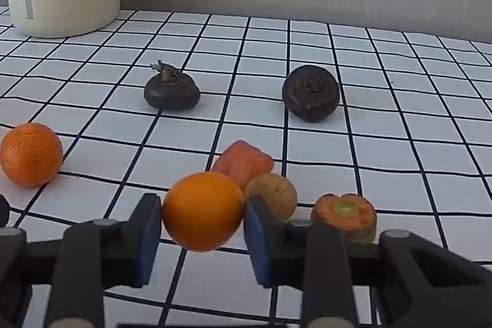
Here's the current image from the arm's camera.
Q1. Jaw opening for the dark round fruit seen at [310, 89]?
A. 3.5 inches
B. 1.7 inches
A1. B

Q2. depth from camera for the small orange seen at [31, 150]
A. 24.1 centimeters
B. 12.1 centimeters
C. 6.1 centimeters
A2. A

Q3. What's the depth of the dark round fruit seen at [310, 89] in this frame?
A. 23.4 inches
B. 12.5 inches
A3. B

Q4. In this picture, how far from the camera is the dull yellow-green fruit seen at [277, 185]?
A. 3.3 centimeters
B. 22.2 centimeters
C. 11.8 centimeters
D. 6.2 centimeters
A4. B

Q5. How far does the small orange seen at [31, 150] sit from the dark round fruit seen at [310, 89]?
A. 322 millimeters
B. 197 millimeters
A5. B

